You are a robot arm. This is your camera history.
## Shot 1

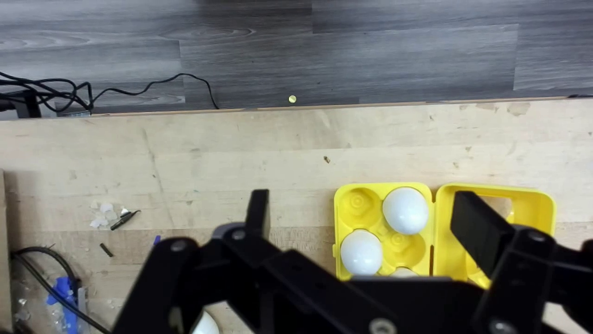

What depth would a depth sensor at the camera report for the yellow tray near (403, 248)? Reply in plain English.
The scene depth at the yellow tray near (403, 248) is 38.1 cm.

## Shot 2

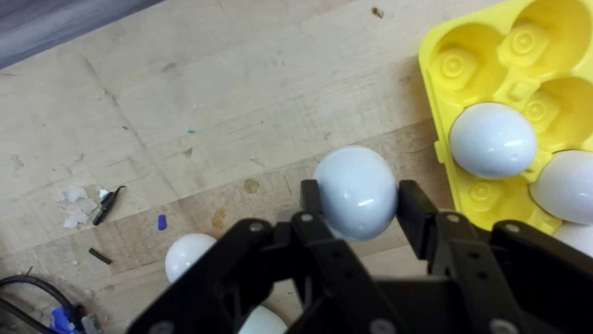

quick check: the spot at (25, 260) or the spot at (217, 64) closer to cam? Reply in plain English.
Looking at the spot at (25, 260) and the spot at (217, 64), what sits nearer the lens is the spot at (217, 64).

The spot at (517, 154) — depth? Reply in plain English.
In camera coordinates, the spot at (517, 154) has a depth of 18.0 cm.

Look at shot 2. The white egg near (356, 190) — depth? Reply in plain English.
The white egg near (356, 190) lies at roughly 16.8 cm from the camera.

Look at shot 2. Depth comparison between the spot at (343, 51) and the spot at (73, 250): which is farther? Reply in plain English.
Depth comparison of the spot at (343, 51) and the spot at (73, 250): the farther is the spot at (73, 250).

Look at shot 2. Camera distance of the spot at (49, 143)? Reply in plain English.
The spot at (49, 143) is at a depth of 26.8 cm.

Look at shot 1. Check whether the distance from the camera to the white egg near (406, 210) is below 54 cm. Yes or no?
yes

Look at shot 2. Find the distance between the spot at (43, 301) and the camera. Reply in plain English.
The spot at (43, 301) has a depth from the camera of 31.1 cm.

